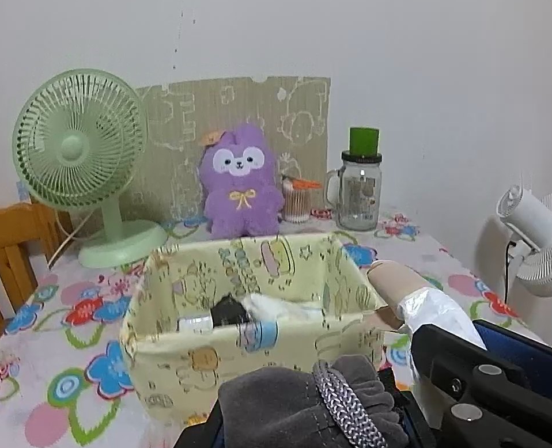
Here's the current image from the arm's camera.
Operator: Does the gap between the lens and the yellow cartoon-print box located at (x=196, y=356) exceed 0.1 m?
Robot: Yes
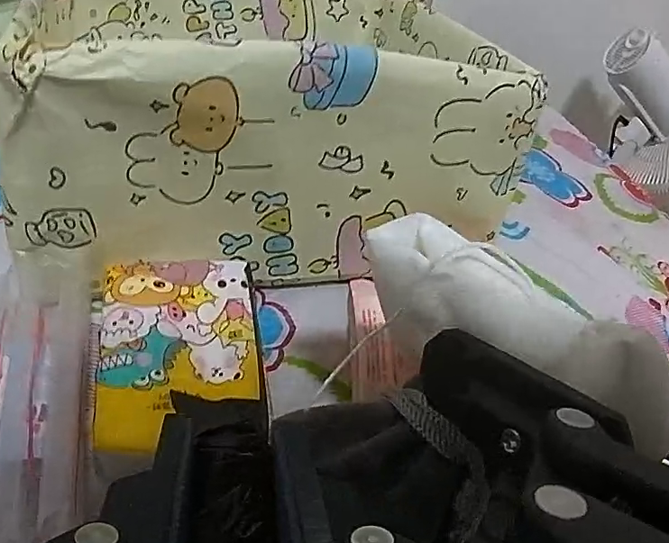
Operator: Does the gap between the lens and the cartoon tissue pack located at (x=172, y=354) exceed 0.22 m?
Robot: No
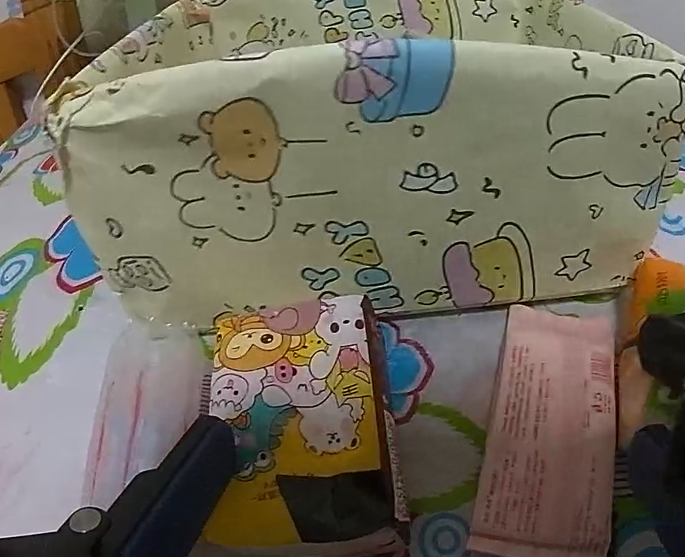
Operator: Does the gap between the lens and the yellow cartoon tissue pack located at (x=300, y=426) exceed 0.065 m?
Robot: Yes
